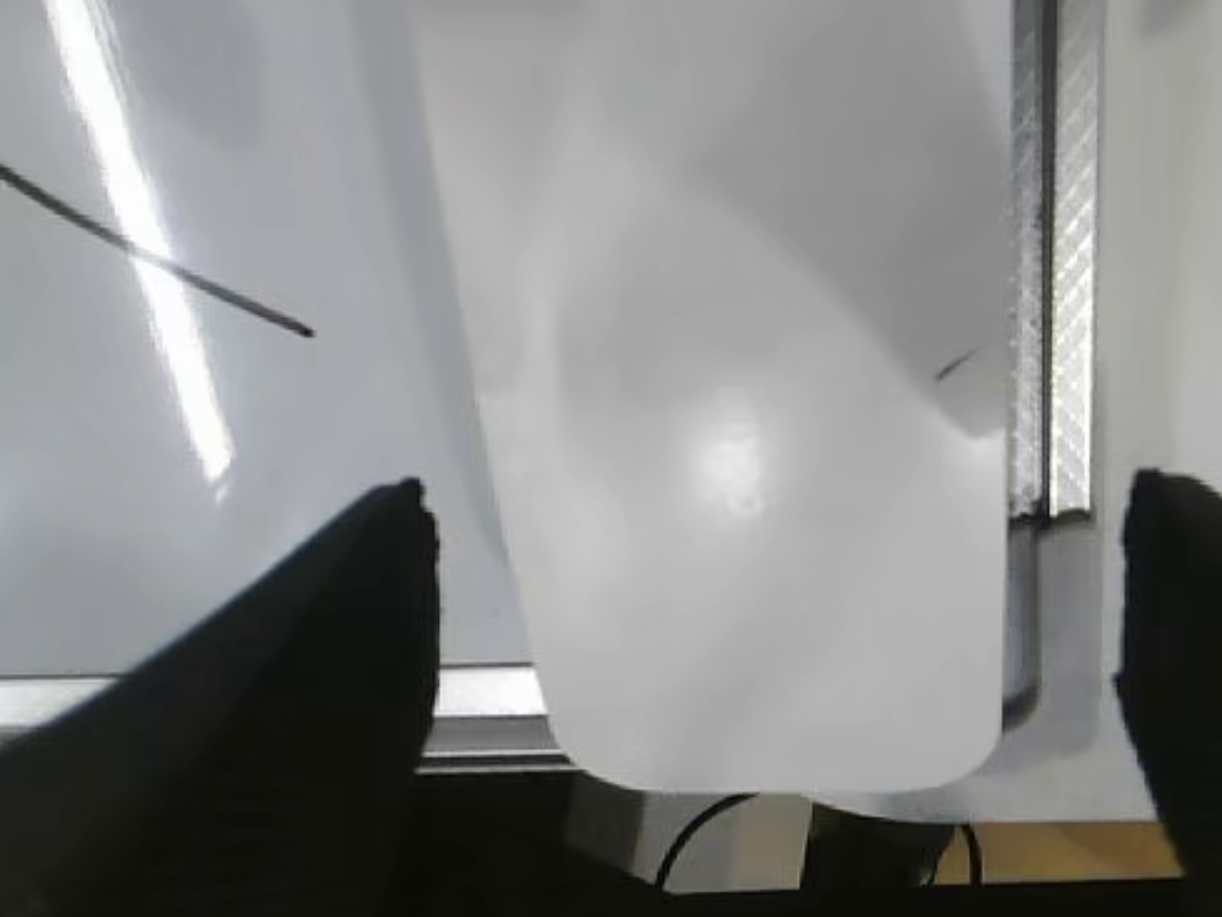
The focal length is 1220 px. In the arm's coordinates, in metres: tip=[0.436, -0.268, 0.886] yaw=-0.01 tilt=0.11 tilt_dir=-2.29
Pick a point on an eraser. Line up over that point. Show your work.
Eraser: pixel (728, 273)
Where the gripper would land: (783, 438)
Gap right in the picture: about -0.006 m
Gap up in the picture: about 0.020 m
Picture right, in the arm's axes = (cos(yaw), sin(yaw)) = (cos(-0.01), sin(-0.01)) = (1.000, -0.010)
Picture up, in the arm's axes = (-sin(yaw), cos(yaw)) = (0.010, 1.000)
Move = gap right * picture right + gap up * picture up = -0.006 * (1.000, -0.010) + 0.020 * (0.010, 1.000) = (-0.006, 0.020) m
Goal = tip + move = (0.436, -0.268) + (-0.006, 0.020) = (0.430, -0.248) m
Distance to move = sqrt((-0.006)^2 + 0.020^2) = 0.021 m
Already lined up (within 0.02 m)? 0.021 >= 0.02, so no
